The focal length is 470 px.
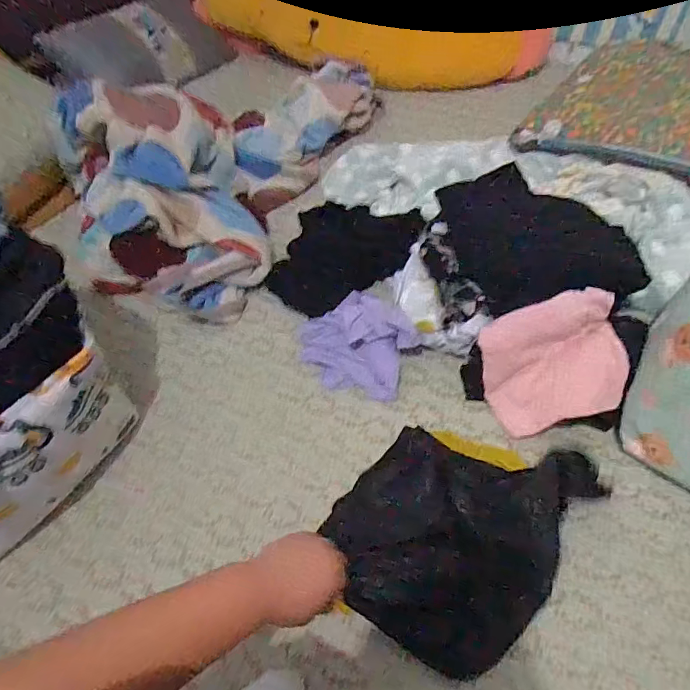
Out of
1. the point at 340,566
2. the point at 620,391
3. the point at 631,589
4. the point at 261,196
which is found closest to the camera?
the point at 340,566

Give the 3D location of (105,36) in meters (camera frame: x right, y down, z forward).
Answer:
(-0.632, -0.816, 1.231)

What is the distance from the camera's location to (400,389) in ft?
2.416

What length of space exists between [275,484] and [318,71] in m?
1.088

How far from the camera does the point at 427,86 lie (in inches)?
52.38

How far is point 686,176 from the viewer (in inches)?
33.12

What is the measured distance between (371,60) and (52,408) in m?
1.190

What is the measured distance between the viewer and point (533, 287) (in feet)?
2.378

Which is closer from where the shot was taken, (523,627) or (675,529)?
(523,627)

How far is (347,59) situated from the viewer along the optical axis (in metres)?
1.259

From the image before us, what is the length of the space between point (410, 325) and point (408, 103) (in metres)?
0.786

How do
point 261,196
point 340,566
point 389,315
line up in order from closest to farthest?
1. point 340,566
2. point 389,315
3. point 261,196

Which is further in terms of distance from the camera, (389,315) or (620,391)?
(389,315)

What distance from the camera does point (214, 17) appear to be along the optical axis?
143.4cm

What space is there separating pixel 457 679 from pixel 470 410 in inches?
13.57

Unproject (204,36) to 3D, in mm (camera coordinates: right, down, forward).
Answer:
(-430, -944, 1424)

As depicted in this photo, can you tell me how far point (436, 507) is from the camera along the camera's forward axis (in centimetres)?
62.0

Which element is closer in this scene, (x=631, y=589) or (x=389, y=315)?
(x=631, y=589)

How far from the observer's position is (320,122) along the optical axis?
111.5cm

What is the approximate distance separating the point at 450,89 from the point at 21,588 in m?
1.417

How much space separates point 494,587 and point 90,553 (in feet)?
1.698

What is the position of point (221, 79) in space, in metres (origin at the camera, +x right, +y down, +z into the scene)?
(-0.375, -0.808, 1.415)

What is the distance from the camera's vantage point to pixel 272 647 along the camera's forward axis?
0.548 metres
